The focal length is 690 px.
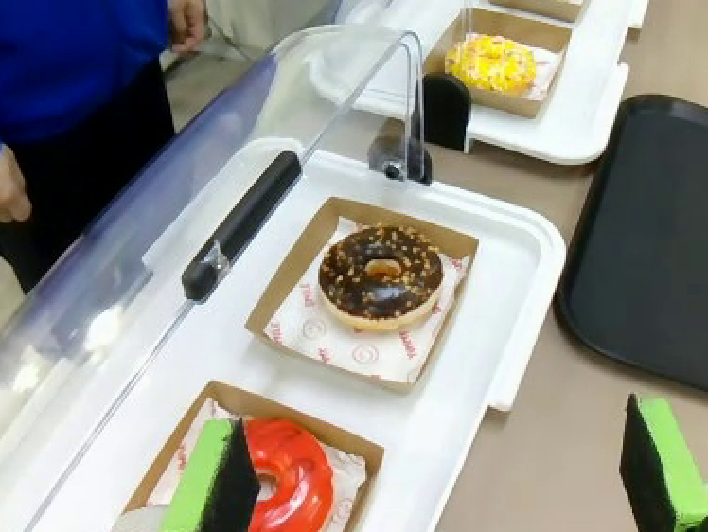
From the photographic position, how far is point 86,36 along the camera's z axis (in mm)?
712

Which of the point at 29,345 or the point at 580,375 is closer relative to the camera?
the point at 29,345

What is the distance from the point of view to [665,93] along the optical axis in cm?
69.3

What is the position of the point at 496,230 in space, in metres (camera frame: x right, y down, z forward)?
(0.117, -0.029, 0.552)

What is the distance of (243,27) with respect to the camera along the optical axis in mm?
1526

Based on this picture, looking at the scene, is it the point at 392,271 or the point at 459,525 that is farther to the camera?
the point at 392,271

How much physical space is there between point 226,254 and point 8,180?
520mm

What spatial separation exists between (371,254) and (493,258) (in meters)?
0.100

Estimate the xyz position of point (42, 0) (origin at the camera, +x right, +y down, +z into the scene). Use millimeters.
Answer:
(-334, -275, 640)

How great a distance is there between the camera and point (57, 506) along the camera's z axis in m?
0.428

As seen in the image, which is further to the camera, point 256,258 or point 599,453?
point 256,258

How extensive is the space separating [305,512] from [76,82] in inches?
23.08

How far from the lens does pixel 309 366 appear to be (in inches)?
19.52

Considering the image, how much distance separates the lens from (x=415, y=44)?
45.8cm

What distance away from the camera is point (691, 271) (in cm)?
53.5

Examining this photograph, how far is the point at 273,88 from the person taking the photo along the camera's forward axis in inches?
15.63

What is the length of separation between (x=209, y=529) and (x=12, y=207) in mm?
732

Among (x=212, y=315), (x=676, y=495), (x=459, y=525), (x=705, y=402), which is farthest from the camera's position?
(x=212, y=315)

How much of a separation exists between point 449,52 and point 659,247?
1.012 feet

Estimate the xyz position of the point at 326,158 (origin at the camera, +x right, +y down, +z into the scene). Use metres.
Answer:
(-0.025, -0.096, 0.610)

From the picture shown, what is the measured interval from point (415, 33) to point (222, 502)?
1.367 ft

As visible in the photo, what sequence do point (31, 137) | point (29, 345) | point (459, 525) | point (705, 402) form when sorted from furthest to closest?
1. point (31, 137)
2. point (705, 402)
3. point (459, 525)
4. point (29, 345)

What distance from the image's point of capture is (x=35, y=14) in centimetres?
64.2
